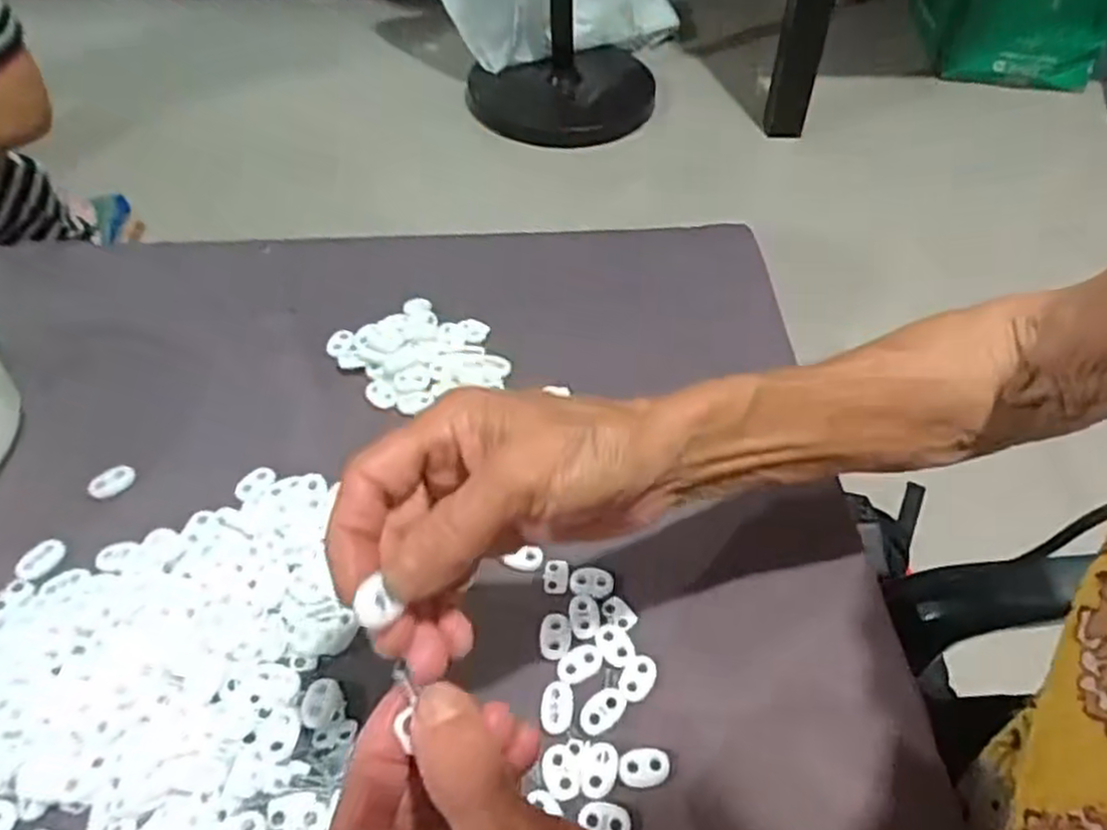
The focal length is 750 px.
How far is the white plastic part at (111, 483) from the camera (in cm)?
41.8
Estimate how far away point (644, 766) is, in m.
0.333
